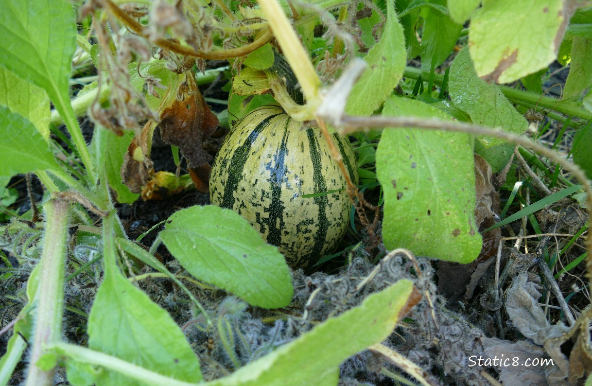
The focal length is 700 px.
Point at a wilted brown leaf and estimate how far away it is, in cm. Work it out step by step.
Location: (188, 122)
Edge pixels: (187, 74), (193, 166)
Span in the image = sqrt((193 - 187)^2 + (166 - 74)^2) = 92 px
True span ≈ 8.8 cm
Distance from the camera = focal length * true span / span in the image = 700 * 8.8 / 92 = 67.0 cm
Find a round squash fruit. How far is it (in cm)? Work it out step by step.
Location: (283, 181)
Edge pixels: (237, 122), (334, 248)
Span in the image = sqrt((334 - 237)^2 + (248 - 122)^2) = 159 px
True span ≈ 14.1 cm
Distance from the camera = focal length * true span / span in the image = 700 * 14.1 / 159 = 62.1 cm
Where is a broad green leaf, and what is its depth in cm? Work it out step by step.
Location: (428, 188)
Edge pixels: (404, 99), (446, 260)
Span in the image = sqrt((446 - 404)^2 + (260 - 99)^2) = 166 px
True span ≈ 12.4 cm
Distance from the camera = focal length * true span / span in the image = 700 * 12.4 / 166 = 52.3 cm
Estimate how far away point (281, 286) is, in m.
0.51
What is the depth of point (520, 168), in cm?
71.0
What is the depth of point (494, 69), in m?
0.46
